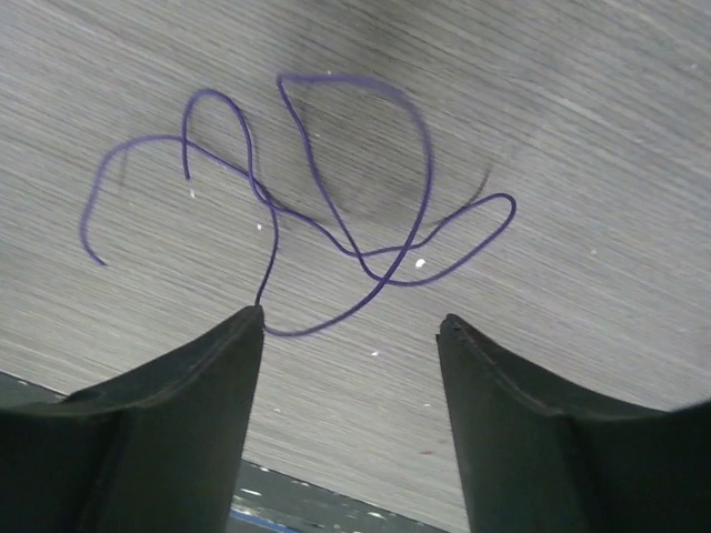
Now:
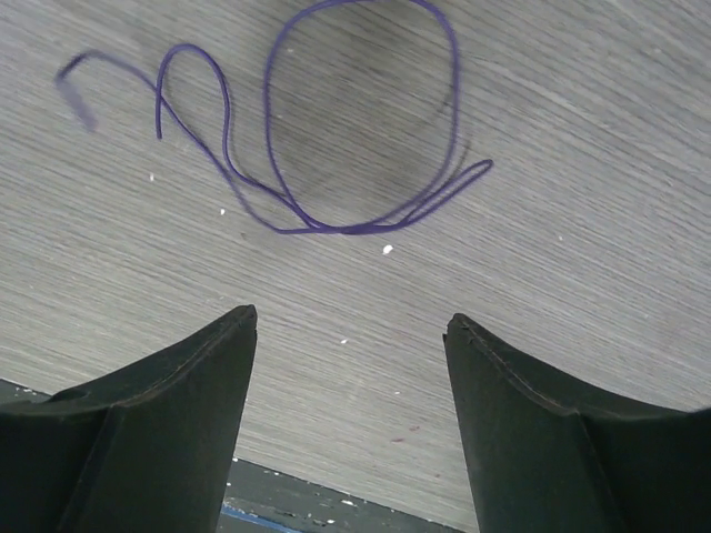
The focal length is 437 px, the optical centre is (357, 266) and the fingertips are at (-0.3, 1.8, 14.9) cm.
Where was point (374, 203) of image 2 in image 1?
[408, 219]
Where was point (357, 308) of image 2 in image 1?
[388, 320]
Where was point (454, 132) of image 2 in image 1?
[488, 149]
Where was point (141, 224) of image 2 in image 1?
[181, 239]
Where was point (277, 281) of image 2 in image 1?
[310, 294]
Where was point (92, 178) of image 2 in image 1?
[135, 194]
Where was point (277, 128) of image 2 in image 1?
[314, 146]
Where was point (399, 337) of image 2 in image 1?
[430, 349]
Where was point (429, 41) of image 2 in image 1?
[464, 61]
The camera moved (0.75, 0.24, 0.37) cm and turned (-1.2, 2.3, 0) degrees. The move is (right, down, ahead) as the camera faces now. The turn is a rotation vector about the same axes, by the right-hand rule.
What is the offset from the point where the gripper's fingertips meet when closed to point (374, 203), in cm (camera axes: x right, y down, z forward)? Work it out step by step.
In image 1: (408, 219)
Lens distortion: small
Corrected for the turn = (408, 219) rotated by (1.2, -2.3, 0) degrees = (390, 210)
Shift in x = 390 - 374 = 16 px
Pixels from centre = 390 - 357 = 33 px
Depth = (focal length * move right - pixels from centre * move ahead) / shift = (437 * 0.75 - 33 * 0.37) / 16 = (327.75 - 12.21) / 16 = 315.54 / 16 = 19.7 cm
Right of the camera = (x - centre x) * depth / focal length = (374 - 357) * 19.7 / 437 = 0.8 cm
Down from the camera = (y - centre y) * depth / focal length = (203 - 266) * 19.7 / 437 = -2.8 cm
From the fingertips = (right, down, depth) - fingertips = (0.8, -2.8, 19.7) - (-0.3, 1.8, 14.9) = (1.1, -4.6, 4.8) cm
Between the fingers? no
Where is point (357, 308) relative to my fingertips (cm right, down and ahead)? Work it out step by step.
In image 1: (388, 320)
Lens distortion: small, but the point shifts too little to triangulate reliably
Depth by eye ~ 22.9 cm
Right of the camera = (x - centre x) * depth / focal length = (357 - 357) * 22.9 / 437 = 0.0 cm
Down from the camera = (y - centre y) * depth / focal length = (308 - 266) * 22.9 / 437 = 2.2 cm
From the fingertips = (right, down, depth) - fingertips = (0.0, 2.2, 22.9) - (-0.3, 1.8, 14.9) = (0.3, 0.4, 8.0) cm
Between the fingers? no
